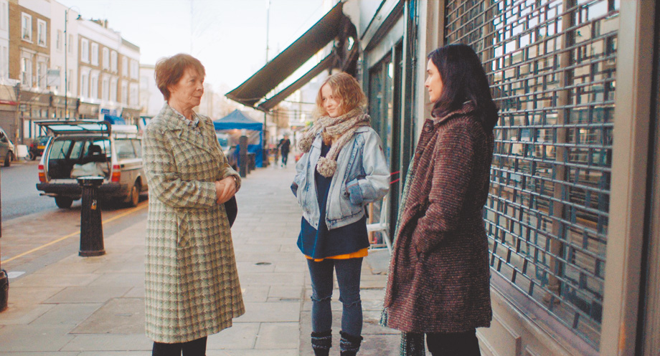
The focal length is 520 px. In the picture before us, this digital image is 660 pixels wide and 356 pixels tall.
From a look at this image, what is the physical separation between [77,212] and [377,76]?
7.25 meters

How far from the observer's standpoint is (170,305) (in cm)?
255

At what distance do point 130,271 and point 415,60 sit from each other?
155 inches

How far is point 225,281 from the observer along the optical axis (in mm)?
2758

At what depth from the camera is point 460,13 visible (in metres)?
4.03

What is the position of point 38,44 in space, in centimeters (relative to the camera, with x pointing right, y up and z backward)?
(-1564, 716, -2803)

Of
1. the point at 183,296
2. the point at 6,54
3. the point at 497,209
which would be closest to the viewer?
the point at 183,296

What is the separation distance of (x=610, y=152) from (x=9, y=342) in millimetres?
4026

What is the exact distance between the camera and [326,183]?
10.2ft

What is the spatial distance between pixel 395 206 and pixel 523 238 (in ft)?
12.2

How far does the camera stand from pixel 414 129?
5500 mm

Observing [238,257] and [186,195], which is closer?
[186,195]

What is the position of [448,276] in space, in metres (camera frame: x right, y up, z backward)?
(0.48, -0.40, -2.12)

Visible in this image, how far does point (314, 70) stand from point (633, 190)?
43.0ft

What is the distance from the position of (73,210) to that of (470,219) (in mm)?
11445

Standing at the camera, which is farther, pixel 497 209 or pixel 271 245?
pixel 271 245

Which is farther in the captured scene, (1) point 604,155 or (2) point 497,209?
(2) point 497,209

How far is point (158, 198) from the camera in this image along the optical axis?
255 cm

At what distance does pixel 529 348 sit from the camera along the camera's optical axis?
2.57 meters

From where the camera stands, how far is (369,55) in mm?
9109

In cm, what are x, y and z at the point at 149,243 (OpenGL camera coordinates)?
(-90, -33, -260)

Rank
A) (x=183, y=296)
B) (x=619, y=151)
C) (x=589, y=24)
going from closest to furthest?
1. (x=619, y=151)
2. (x=589, y=24)
3. (x=183, y=296)

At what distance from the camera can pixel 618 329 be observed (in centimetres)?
184
